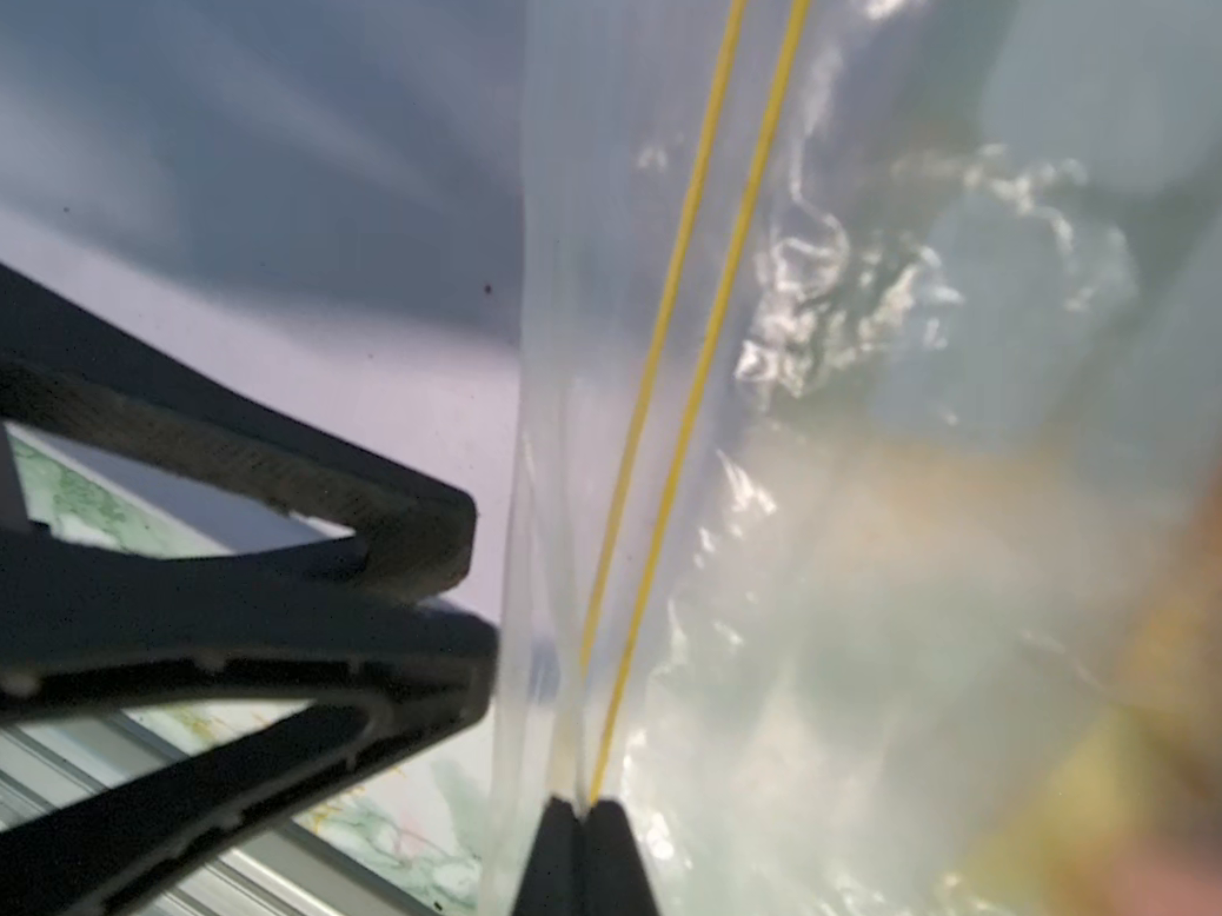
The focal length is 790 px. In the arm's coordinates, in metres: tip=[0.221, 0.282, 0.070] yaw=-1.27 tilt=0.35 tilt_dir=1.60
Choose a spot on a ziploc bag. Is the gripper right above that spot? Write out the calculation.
Ziploc bag: at (1202, 37)
Where the gripper would land: (672, 569)
Gap right in the picture ~ 0.058 m
Gap up in the picture ~ 0.086 m
Picture right, in the arm's axes = (cos(yaw), sin(yaw)) = (cos(-1.27), sin(-1.27)) = (0.296, -0.955)
Picture up, in the arm's axes = (-sin(yaw), cos(yaw)) = (0.955, 0.296)
Move = gap right * picture right + gap up * picture up = 0.058 * (0.296, -0.955) + 0.086 * (0.955, 0.296) = (0.099, -0.030) m
Goal = tip + move = (0.221, 0.282) + (0.099, -0.030) = (0.320, 0.252) m
Distance to move = sqrt(0.099**2 + (-0.030)**2) = 0.103 m
Lined up (within 0.02 m)? 0.103 >= 0.02, so no
